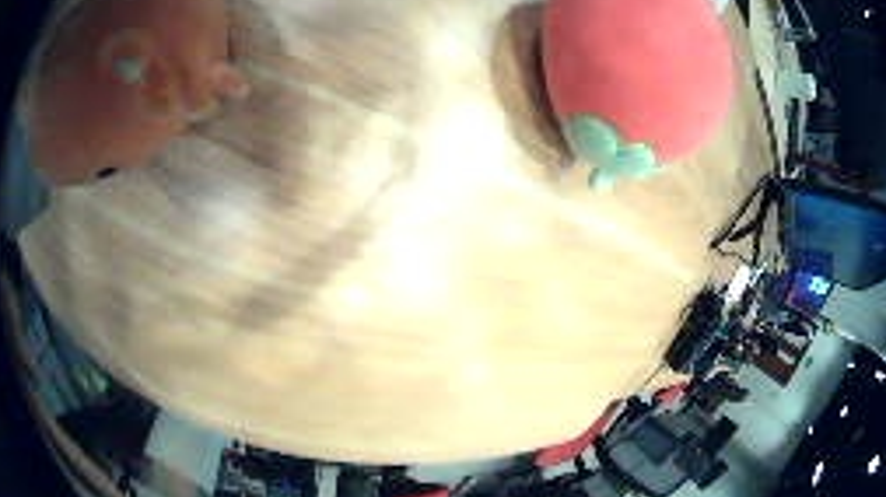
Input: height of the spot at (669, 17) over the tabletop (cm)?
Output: 8.3 cm
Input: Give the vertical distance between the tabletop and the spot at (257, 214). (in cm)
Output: 0.0 cm
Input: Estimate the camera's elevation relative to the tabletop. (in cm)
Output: 14.6 cm
